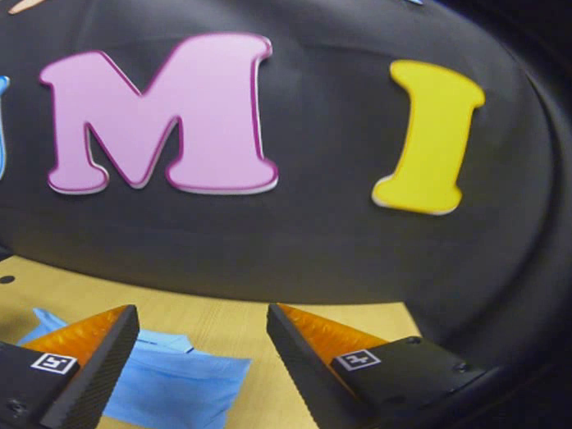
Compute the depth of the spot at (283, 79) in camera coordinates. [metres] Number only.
0.27

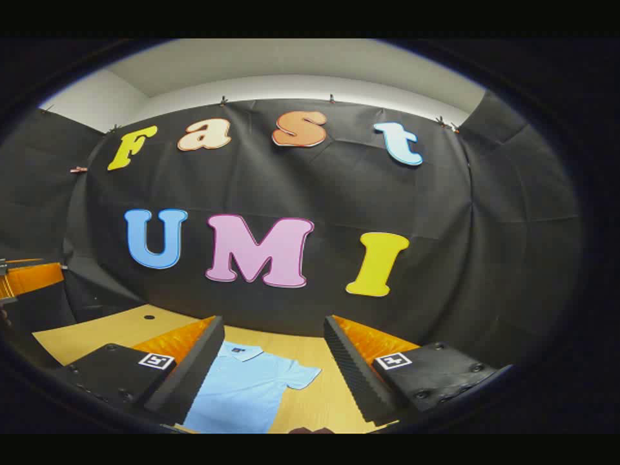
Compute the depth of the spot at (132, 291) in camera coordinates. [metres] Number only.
0.56

